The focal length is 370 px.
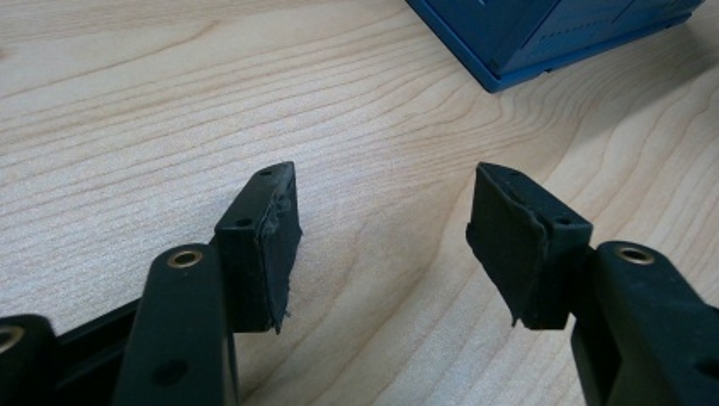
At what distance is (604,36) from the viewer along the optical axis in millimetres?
209

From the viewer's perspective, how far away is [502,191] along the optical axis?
0.284ft

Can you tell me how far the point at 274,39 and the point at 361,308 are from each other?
0.108 metres

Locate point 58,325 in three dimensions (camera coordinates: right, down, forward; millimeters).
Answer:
(-68, 27, 82)

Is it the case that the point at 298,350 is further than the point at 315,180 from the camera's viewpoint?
No

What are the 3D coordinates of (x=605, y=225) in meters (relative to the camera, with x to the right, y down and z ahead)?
(0.102, 0.009, 0.151)

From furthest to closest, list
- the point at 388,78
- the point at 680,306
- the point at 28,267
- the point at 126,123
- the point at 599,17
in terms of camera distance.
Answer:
the point at 599,17, the point at 388,78, the point at 126,123, the point at 28,267, the point at 680,306

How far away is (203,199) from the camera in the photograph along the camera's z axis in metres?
0.106

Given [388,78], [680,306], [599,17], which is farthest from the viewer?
[599,17]

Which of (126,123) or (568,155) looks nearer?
(126,123)

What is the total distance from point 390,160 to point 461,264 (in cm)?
4.4

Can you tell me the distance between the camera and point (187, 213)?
10.3cm

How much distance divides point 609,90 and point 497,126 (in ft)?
0.320

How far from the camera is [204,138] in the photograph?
11.6 cm

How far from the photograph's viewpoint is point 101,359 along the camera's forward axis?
0.205 feet

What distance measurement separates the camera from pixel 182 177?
107mm

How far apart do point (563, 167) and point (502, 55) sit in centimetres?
5.6

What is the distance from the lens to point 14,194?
0.093 m

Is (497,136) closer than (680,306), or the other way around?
(680,306)

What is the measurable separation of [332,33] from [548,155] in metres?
0.108

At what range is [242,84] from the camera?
5.13 inches

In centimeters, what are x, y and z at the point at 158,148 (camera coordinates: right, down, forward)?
(-6.0, -1.6, 11.0)

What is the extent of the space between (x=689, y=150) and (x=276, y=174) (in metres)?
0.231
